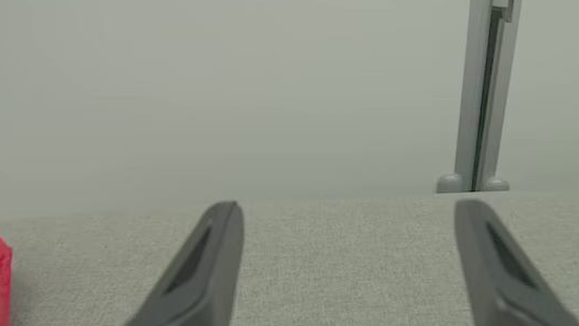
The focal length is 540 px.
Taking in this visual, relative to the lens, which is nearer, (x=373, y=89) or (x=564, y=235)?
(x=564, y=235)

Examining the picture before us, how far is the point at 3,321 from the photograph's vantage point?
0.31 metres

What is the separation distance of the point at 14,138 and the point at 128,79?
19.1 centimetres

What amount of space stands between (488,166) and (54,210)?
66.0 cm

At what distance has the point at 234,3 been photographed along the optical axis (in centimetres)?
71.4

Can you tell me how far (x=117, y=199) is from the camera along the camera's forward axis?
33.09 inches

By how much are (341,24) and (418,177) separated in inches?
10.17

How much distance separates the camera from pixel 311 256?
39.0 centimetres

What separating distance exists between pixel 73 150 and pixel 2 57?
15.0 centimetres

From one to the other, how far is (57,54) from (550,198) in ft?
2.09

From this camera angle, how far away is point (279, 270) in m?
0.38

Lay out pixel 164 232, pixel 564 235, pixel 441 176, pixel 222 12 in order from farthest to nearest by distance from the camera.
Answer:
pixel 441 176 > pixel 222 12 > pixel 164 232 > pixel 564 235

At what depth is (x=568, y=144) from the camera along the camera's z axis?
0.75m

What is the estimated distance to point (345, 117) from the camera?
30.27 inches

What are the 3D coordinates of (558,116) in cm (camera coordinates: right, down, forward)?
(39.1, -6.8, 73.6)

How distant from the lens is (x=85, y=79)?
76.6cm

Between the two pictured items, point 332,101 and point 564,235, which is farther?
point 332,101

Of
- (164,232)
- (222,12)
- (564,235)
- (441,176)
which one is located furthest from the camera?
(441,176)

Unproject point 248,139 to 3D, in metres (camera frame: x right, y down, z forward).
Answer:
(-0.056, -0.033, 0.791)

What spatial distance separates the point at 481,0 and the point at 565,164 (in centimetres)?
28.3

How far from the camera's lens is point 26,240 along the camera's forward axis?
461mm

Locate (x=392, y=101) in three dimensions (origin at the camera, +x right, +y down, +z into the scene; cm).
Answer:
(14.8, -8.8, 75.6)

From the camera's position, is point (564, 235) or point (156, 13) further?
point (156, 13)
